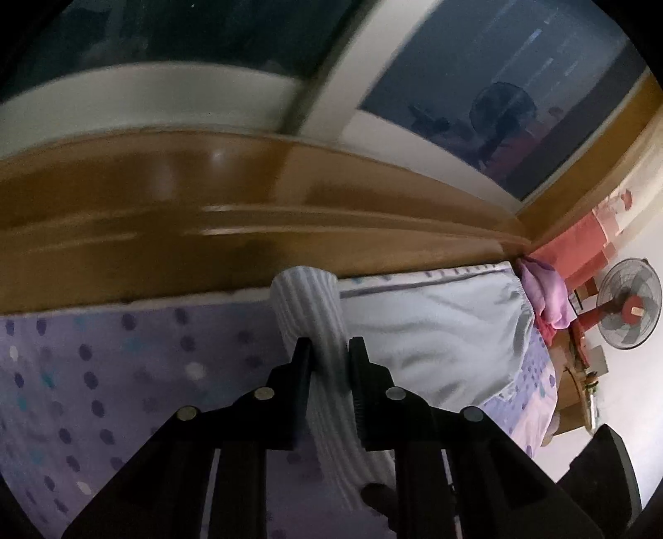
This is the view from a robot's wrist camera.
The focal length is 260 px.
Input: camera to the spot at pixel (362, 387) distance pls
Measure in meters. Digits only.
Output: 0.088
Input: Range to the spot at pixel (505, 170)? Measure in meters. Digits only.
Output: 0.384
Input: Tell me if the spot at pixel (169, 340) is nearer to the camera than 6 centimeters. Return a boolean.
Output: false
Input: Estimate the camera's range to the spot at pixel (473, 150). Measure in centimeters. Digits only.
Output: 31.1
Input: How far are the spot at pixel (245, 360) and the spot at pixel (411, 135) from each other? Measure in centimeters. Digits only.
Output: 28.4
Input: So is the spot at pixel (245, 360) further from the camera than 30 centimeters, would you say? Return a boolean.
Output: false
